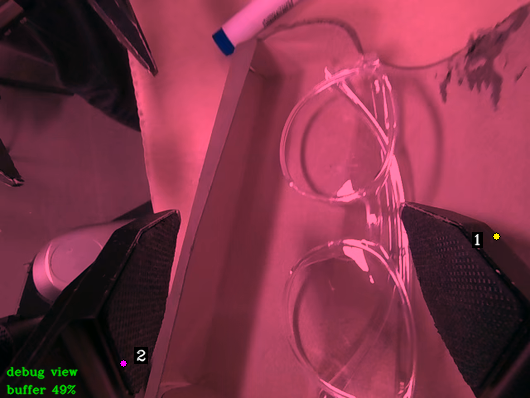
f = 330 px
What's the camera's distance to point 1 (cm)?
7.1

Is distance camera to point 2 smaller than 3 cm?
No.

